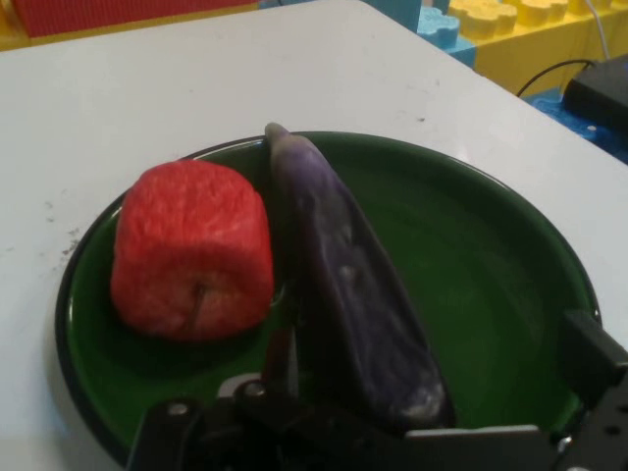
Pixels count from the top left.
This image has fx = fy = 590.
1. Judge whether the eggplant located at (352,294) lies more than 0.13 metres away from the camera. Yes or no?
yes
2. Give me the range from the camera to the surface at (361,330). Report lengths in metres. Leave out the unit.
0.221
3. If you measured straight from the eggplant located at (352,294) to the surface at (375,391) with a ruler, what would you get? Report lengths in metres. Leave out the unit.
0.044
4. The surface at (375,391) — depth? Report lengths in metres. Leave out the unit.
0.202
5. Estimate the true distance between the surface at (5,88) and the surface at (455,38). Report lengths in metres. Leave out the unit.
0.865
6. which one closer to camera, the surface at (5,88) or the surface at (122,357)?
surface at (122,357)
